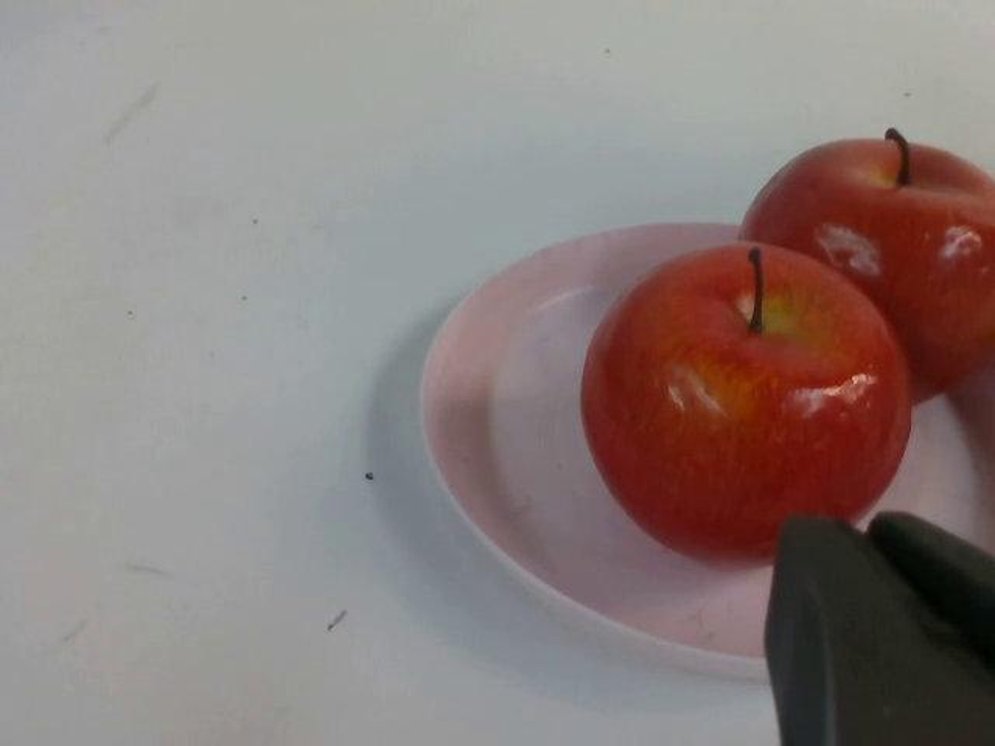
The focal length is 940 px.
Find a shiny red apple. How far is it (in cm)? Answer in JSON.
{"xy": [748, 389], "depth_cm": 19.9}
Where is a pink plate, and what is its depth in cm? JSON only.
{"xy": [506, 358], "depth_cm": 31.1}
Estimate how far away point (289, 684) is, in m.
0.230
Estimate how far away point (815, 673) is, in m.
0.097
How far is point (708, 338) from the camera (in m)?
0.208
